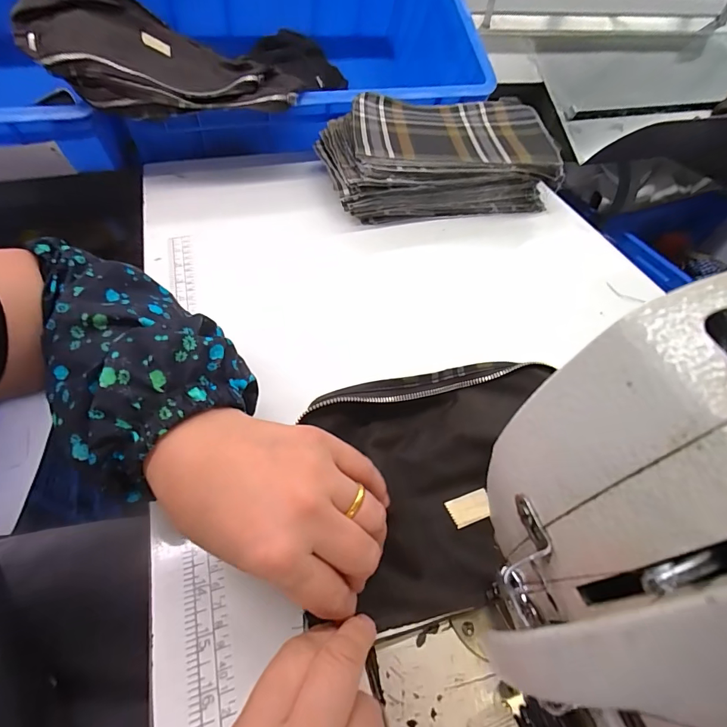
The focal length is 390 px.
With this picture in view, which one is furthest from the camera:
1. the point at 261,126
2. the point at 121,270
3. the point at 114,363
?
the point at 261,126

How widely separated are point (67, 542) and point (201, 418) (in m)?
0.28

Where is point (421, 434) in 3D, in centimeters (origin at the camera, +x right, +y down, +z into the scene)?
(4.3, 5.3, 29.3)

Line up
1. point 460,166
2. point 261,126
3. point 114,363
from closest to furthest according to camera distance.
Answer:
point 114,363 → point 460,166 → point 261,126

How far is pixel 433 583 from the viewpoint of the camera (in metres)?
0.24

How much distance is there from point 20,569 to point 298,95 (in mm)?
569

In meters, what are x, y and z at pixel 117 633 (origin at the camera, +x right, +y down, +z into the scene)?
(-0.189, 0.208, 0.300)

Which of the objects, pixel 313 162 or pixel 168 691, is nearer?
pixel 168 691

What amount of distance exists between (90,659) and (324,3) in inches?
38.13

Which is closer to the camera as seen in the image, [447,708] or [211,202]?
[447,708]

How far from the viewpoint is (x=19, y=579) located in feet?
1.07

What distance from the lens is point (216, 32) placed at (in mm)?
687

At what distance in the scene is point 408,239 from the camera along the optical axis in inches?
18.49

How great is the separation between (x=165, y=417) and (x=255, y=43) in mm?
782

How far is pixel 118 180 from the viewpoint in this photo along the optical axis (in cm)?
51.5

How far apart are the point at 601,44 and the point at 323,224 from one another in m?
1.02

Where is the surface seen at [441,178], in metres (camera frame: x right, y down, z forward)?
(0.093, -0.221, 0.464)

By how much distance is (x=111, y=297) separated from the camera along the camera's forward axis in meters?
0.27

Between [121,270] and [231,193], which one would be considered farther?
[231,193]

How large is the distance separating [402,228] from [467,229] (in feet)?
0.27

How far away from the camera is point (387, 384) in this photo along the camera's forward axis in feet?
0.94

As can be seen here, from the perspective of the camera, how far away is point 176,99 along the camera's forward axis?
0.43 meters

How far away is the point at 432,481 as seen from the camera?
27.8 centimetres
